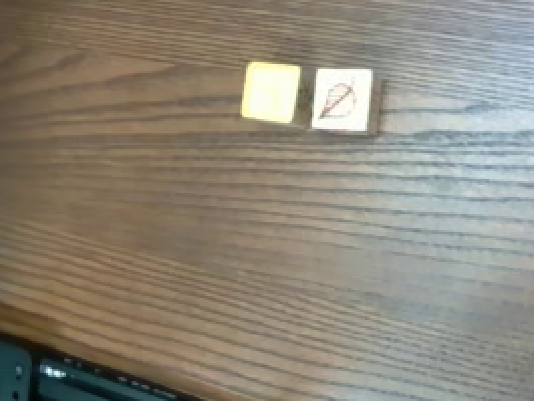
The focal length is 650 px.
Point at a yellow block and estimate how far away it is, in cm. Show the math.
Position in the image: (270, 92)
Edges: (268, 122), (275, 64)
Apparent size = √((275 − 268)² + (122 − 64)²) = 58 px
True size ≈ 3.0 cm
Distance = focal length × true size / apparent size = 650 × 3.0 / 58 = 33.6 cm
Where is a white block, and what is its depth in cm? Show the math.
Position in the image: (346, 90)
Edges: (314, 101), (376, 101)
Apparent size = 376 − 314 = 62 px
True size ≈ 3.1 cm
Distance = focal length × true size / apparent size = 650 × 3.1 / 62 = 32.5 cm
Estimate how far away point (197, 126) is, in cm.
39.8
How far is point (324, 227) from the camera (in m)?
0.375
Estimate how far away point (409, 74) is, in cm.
34.5
